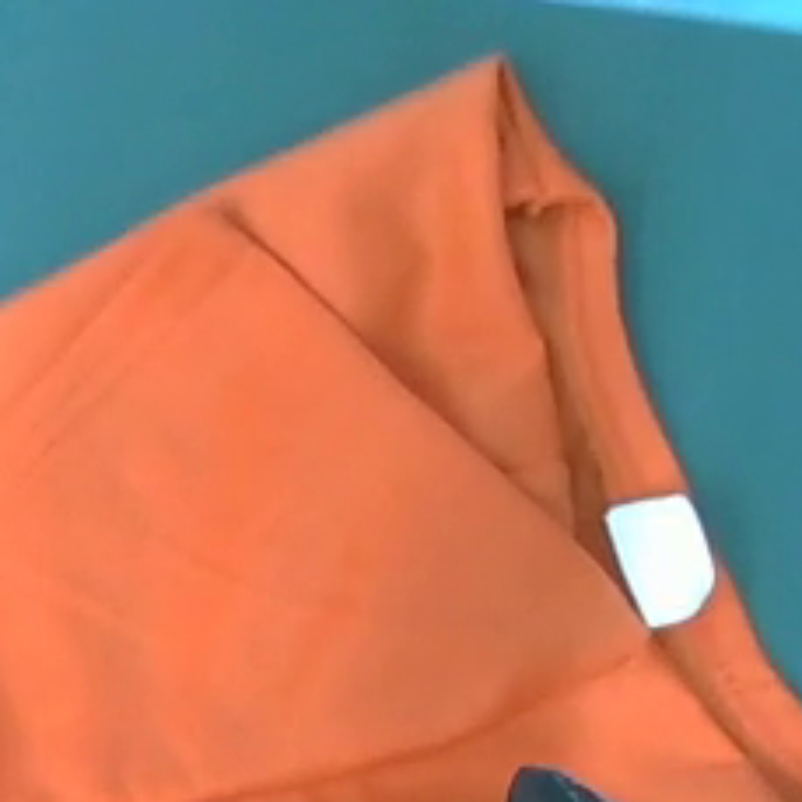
Could you tell me the width of the white label seen at (656, 534)? Answer: ~1.8 cm
Give an estimate of the overall length of the white label seen at (656, 534). Answer: ~2.7 cm
What's the z-distance of the orange cloth seen at (183, 597) from the camera? Answer: ~31.5 cm
